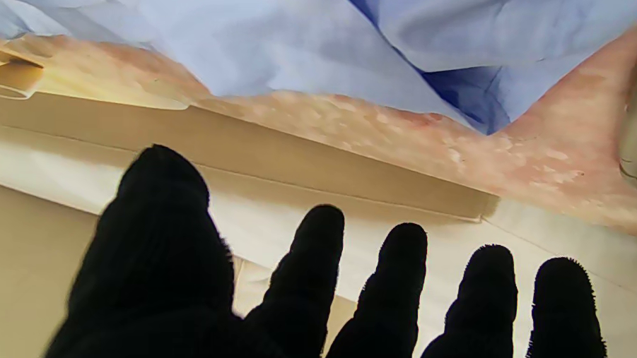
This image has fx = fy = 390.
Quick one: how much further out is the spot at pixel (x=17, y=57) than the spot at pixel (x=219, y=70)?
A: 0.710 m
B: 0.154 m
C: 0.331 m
C

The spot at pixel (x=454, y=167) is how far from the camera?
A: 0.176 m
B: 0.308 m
B

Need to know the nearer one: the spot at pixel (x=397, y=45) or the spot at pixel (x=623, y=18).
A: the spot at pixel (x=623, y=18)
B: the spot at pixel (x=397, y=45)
A

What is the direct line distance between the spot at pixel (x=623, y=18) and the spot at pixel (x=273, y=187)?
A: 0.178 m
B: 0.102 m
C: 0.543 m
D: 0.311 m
D

